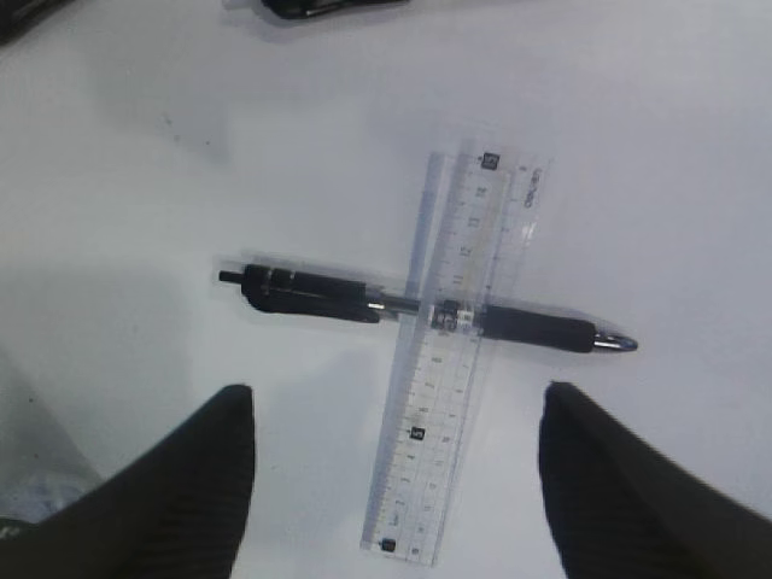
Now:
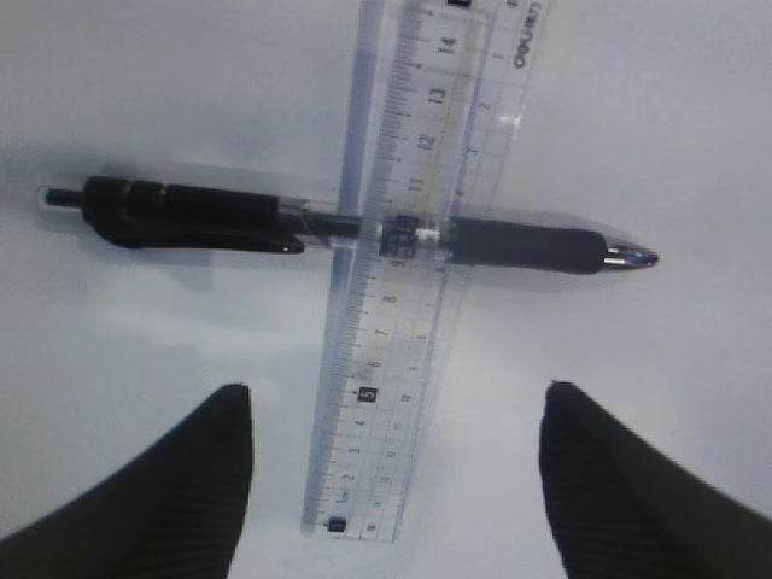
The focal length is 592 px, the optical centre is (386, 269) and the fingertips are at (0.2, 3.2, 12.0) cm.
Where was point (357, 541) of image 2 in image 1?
[404, 561]
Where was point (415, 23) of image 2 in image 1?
[461, 178]
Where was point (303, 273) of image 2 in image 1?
[377, 339]
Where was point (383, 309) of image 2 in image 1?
[432, 368]
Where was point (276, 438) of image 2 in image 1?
[347, 465]
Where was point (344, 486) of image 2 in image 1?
[396, 511]
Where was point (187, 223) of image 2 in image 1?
[306, 298]
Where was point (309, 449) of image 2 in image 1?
[371, 477]
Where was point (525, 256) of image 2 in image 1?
[535, 335]
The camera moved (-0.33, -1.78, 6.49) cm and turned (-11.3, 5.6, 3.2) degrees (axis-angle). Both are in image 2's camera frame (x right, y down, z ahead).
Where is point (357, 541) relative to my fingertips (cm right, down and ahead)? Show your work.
In image 1: (404, 561)
Lens distortion: small
With the camera's turn undone = (404, 561) rotated by (11.3, -5.6, -3.2) degrees = (359, 427)
Disparity in y = 427 - 541 = -114 px
Pixels from centre = 427 - 269 = 158 px
Depth = (focal length * move down - pixels from centre * move ahead) / disparity = (592 * (-1.78) - 158 * 6.49) / (-114) = (-1053.76 - 1025.42) / (-114) = -2079.18 / (-114) = 18.2 cm
Right of the camera = (x - centre x) * depth / focal length = (357 - 386) * 18.2 / 592 = -0.9 cm
Down from the camera = (y - centre y) * depth / focal length = (541 - 269) * 18.2 / 592 = 8.4 cm
From the fingertips = (right, down, depth) - fingertips = (-0.9, 8.4, 18.2) - (0.2, 3.2, 12.0) = (-1.1, 5.2, 6.2) cm
Between the fingers? no
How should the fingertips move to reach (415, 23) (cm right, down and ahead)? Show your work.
In image 1: (461, 178)
Lens distortion: small
With the camera's turn undone = (461, 178) rotated by (11.3, -5.6, -3.2) degrees = (396, 52)
Disparity in y = 52 - 23 = 29 px
Pixels from centre = 52 - 269 = -217 px
Depth = (focal length * move down - pixels from centre * move ahead) / disparity = (592 * (-1.78) - (-217) * 6.49) / 29 = (-1053.76 - (-1408.33)) / 29 = 354.57 / 29 = 12.2 cm
Right of the camera = (x - centre x) * depth / focal length = (415 - 386) * 12.2 / 592 = 0.6 cm
Down from the camera = (y - centre y) * depth / focal length = (23 - 269) * 12.2 / 592 = -5.1 cm
From the fingertips = (right, down, depth) - fingertips = (0.6, -5.1, 12.2) - (0.2, 3.2, 12.0) = (0.4, -8.3, 0.2) cm
Between the fingers? no
